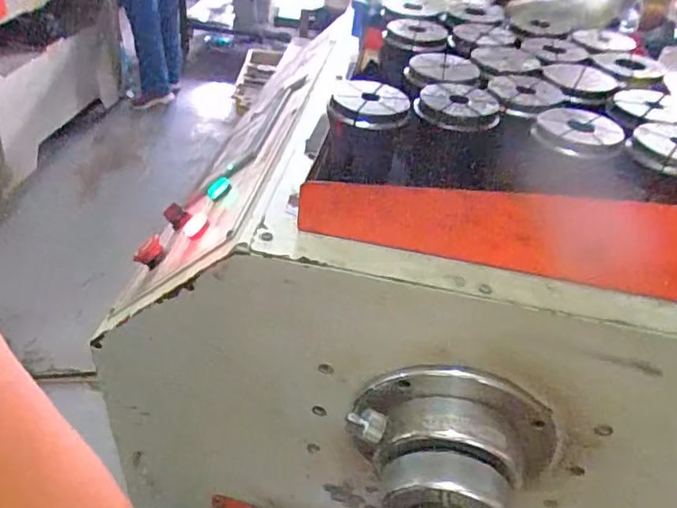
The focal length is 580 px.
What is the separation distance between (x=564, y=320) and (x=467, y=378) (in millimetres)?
101

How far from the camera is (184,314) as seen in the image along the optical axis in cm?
55.7

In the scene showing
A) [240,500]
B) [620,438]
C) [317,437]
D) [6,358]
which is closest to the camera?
[6,358]

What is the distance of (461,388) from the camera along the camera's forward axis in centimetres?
53.7

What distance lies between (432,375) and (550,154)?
0.216 metres

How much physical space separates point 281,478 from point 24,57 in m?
2.039

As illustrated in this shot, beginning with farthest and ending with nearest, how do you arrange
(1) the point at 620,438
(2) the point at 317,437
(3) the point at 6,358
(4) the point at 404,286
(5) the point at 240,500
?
1. (5) the point at 240,500
2. (2) the point at 317,437
3. (1) the point at 620,438
4. (4) the point at 404,286
5. (3) the point at 6,358

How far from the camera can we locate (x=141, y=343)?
1.963ft

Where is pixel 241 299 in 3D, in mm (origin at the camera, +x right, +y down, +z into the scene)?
(-90, 42, 534)

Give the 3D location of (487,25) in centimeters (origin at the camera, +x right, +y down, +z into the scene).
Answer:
(17.5, -26.8, 69.6)

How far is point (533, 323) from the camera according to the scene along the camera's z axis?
1.584ft

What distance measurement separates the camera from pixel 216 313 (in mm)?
551

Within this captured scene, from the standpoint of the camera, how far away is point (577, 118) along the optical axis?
19.83 inches

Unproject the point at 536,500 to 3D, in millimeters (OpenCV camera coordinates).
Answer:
(209, 261, 629)

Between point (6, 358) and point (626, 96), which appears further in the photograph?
point (626, 96)

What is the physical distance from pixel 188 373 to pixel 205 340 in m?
0.064

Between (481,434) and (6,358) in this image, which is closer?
(6,358)

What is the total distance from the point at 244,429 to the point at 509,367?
0.312 metres

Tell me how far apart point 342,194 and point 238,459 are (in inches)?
15.37

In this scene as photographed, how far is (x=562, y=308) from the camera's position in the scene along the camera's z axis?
1.547ft

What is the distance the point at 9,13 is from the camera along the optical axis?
213.6 centimetres

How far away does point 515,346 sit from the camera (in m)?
0.502
